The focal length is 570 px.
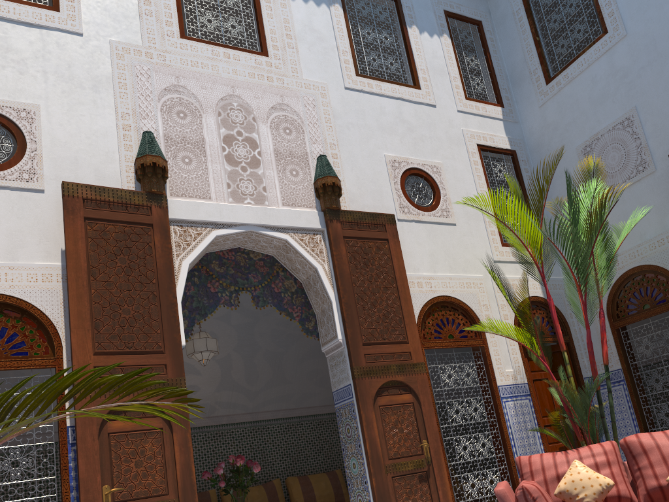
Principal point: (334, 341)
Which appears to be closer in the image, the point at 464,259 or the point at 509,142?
the point at 464,259

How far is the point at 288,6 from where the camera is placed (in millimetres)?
4429

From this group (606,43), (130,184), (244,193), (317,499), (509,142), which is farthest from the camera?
(317,499)

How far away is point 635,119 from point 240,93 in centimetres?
297

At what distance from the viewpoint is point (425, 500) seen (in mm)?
3685

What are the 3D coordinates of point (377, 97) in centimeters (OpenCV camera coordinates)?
(35, -196, 460)

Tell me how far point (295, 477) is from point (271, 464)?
0.93ft

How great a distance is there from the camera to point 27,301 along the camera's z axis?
2.99 m

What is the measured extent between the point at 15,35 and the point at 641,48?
4.31 metres

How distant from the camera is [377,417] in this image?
3691mm

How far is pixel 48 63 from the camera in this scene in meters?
3.42

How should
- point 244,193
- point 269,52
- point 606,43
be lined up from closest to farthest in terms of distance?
point 244,193
point 269,52
point 606,43

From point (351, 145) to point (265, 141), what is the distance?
2.34 feet

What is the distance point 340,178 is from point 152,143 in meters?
1.35

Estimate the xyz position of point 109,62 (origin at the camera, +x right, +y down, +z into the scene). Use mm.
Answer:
(-1418, -1757, 3605)

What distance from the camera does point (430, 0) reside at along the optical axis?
17.3ft

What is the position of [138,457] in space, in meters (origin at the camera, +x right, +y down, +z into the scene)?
(-1.01, 0.60, 2.96)

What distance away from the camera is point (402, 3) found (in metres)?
5.06

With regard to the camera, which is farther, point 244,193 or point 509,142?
point 509,142

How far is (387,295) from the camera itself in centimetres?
400

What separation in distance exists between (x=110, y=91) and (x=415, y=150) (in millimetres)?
2315

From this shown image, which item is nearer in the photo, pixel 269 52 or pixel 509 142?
pixel 269 52

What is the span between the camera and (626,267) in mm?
4467
